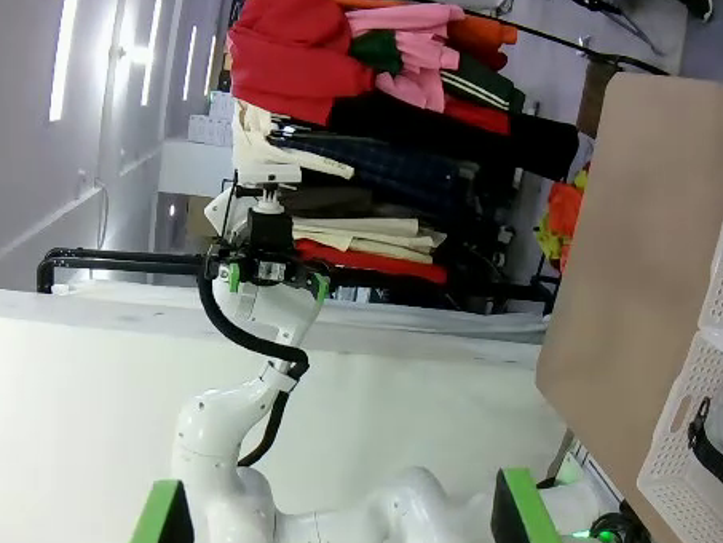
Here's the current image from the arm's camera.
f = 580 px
<question>Guess how far the spot at (570, 510) is from the lens. Use feet.</question>
<answer>I'd say 3.2 feet.</answer>
<question>What's the distance from my viewpoint to the spot at (669, 142) (feet)?</question>
<answer>The camera is 2.4 feet from the spot at (669, 142).</answer>
<question>Pick the farther one: the spot at (165, 50) or the spot at (431, 360).</question>
<answer>That would be the spot at (165, 50).</answer>
<question>The spot at (608, 312) and the spot at (375, 412): which of them is farther from the lens?</question>
<answer>The spot at (375, 412) is the farther one.</answer>
<question>how far between the spot at (193, 315) and the spot at (669, 142)
Use feet.</question>
<answer>Approximately 5.6 feet.</answer>
<question>Report the depth value at the spot at (193, 315). Use feet.</question>
<answer>Its depth is about 6.7 feet.</answer>
